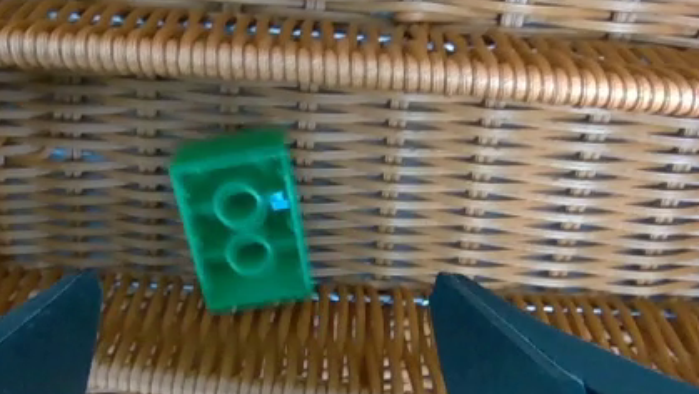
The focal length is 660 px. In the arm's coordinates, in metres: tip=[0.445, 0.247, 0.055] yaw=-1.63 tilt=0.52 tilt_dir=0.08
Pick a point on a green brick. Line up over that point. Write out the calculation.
Green brick: pixel (236, 186)
Going straight down, the gripper lands at: (272, 232)
Offset right in the picture ≈ -0.009 m
Offset up in the picture ≈ 0.015 m
Picture right, in the arm's axes = (cos(yaw), sin(yaw)) = (cos(-1.63), sin(-1.63)) = (-0.059, -0.998)
Picture up, in the arm's axes = (-sin(yaw), cos(yaw)) = (0.998, -0.059)
Move = offset right · picture right + offset up · picture up = -0.009 · (-0.059, -0.998) + 0.015 · (0.998, -0.059) = (0.016, 0.008) m
Target = tip + move = (0.445, 0.247) + (0.016, 0.008) = (0.461, 0.255) m
Distance to move = √(0.016² + 0.008²) = 0.018 m
Lined up to begin with (within 0.02 m)? 0.018 < 0.02, so yes
